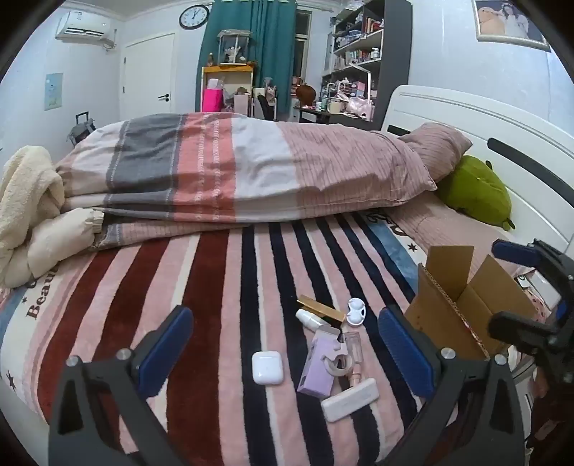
How far is the surface at 333,325 from where the picture was taken, in millimeters? A rough figure will do.
=> 352 mm
Does the surface at 440,342 appear deeper in the image than the surface at 256,266? Return a boolean.
=> false
please estimate depth for the surface at 278,71
Use millimeters. A rough figure will do.
=> 2125 mm
Guess how far the surface at 188,381 is from the lens. Use millimeters. A rough figure will do.
=> 238 mm
how far is the surface at 188,381 from the surface at 440,342 in real life
Use millimeters. A rough figure will do.
=> 341 mm
What's the distance to the surface at 153,315 from the camera position, in millimeters? A rough figure will do.
=> 317 mm
What's the length of the vector from the surface at 153,315 to the surface at 278,71, in millimeters? A rough figure will do.
=> 2896 mm
Distance of the surface at 259,418 from the lens, in millimeters? A rough figure will do.
=> 213 mm
